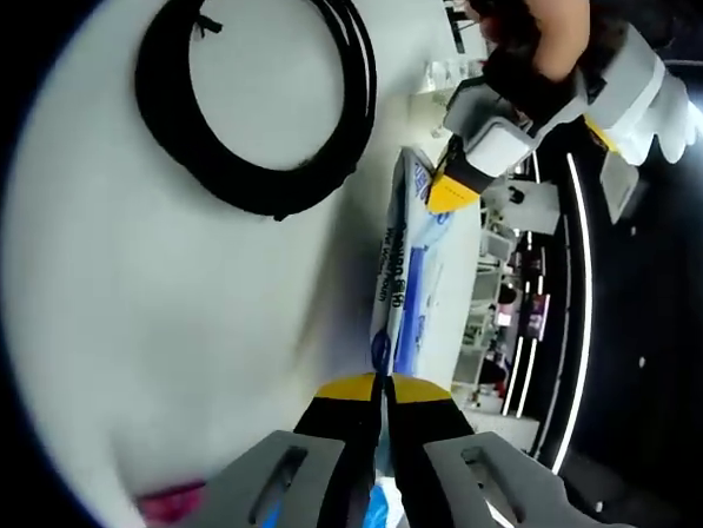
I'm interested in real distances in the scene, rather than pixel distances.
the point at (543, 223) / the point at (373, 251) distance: 196 inches
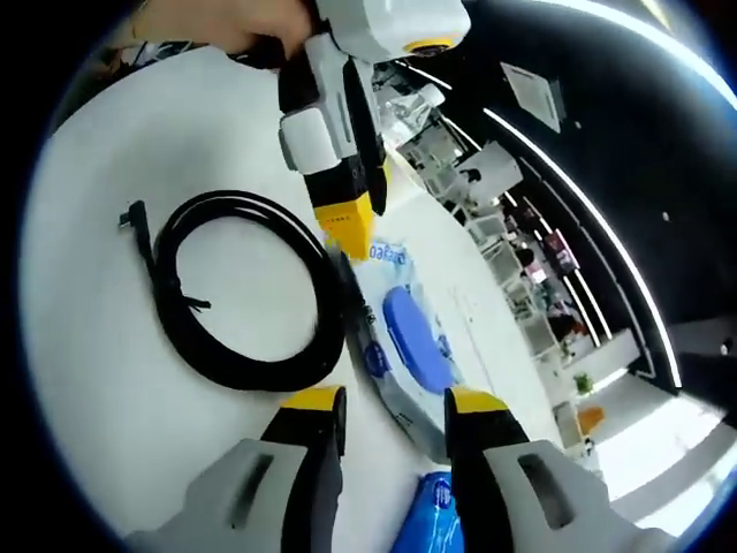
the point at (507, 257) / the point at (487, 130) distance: 123 inches
